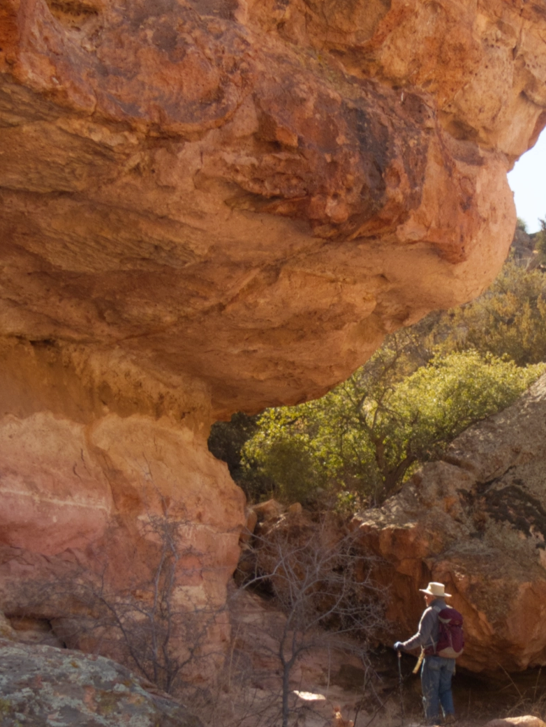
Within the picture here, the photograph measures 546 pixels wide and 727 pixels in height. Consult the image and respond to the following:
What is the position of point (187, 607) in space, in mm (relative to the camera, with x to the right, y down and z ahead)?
(-570, 1642, 7973)

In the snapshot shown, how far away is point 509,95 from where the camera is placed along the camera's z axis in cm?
813

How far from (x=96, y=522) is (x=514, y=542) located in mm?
5210

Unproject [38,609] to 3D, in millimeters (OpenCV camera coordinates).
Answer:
(-1309, 1384, 6727)

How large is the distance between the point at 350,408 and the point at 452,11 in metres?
6.46

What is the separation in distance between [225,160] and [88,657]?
321 centimetres

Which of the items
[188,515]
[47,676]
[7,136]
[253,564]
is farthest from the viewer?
[253,564]

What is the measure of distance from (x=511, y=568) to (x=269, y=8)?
19.9 feet

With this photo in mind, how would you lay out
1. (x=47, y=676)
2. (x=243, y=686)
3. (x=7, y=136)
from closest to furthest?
(x=47, y=676), (x=7, y=136), (x=243, y=686)

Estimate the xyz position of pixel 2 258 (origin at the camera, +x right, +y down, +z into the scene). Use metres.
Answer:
(-1.52, -0.59, 6.98)

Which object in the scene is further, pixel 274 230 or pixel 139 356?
pixel 139 356

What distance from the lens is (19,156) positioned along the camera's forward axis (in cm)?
612

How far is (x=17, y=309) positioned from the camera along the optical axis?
24.3 ft

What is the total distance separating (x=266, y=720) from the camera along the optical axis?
7158 mm

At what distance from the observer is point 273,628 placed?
10839 millimetres

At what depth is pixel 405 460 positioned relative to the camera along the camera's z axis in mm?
13167

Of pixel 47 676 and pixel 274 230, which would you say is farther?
pixel 274 230

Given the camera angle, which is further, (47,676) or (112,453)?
(112,453)

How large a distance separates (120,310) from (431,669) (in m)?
4.12

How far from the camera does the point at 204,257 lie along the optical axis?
7.02 m

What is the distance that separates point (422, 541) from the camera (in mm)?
11503

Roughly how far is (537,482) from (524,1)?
17.8ft

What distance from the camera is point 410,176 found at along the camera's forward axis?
7.15m
